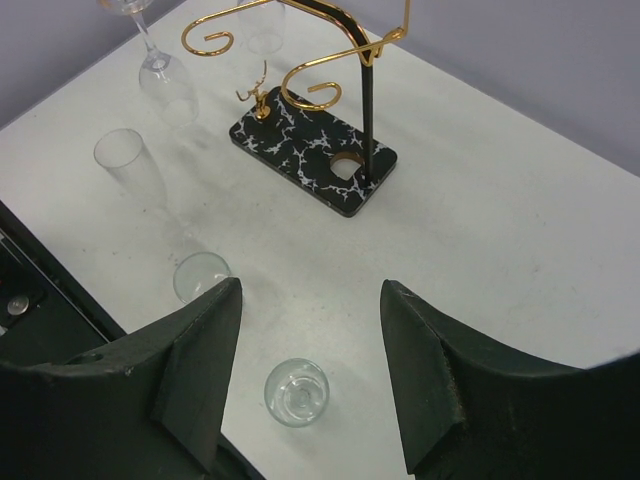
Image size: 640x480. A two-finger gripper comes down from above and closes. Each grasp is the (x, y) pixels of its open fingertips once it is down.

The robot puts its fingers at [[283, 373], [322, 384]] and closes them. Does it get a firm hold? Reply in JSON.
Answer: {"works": false, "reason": "too_narrow"}

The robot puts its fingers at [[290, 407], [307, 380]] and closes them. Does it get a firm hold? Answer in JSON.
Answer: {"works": false, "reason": "too_narrow"}

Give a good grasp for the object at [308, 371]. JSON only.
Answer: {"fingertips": [[276, 431], [320, 358]]}

